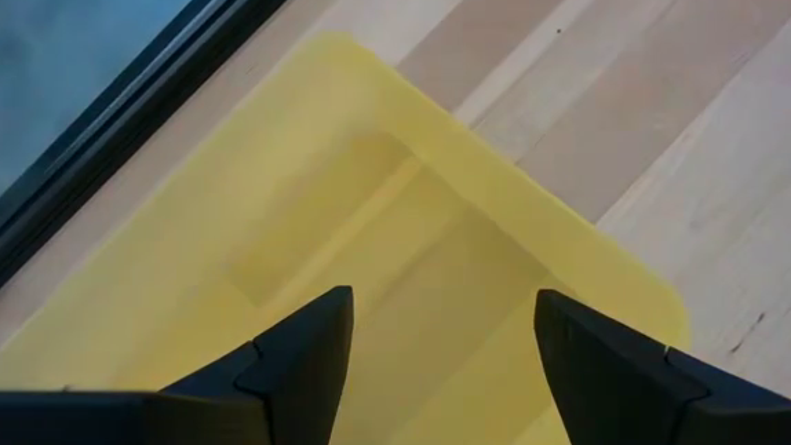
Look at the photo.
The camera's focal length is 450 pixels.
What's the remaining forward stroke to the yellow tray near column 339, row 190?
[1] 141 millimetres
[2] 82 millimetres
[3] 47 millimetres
[1] 141 millimetres
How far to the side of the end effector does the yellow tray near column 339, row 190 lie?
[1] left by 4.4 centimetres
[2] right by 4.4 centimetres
[1] left by 4.4 centimetres
